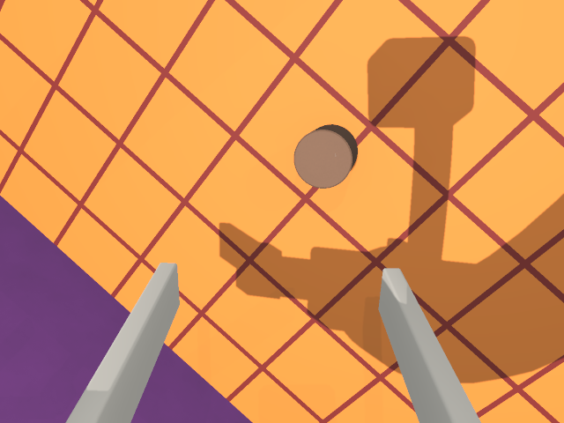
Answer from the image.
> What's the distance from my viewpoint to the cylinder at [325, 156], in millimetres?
about 183 millimetres
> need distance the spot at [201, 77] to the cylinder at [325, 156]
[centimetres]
about 7.7 centimetres
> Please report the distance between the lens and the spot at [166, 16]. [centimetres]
about 21.0 centimetres
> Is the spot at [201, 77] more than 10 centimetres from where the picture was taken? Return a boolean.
true
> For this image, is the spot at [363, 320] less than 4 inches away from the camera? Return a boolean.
false
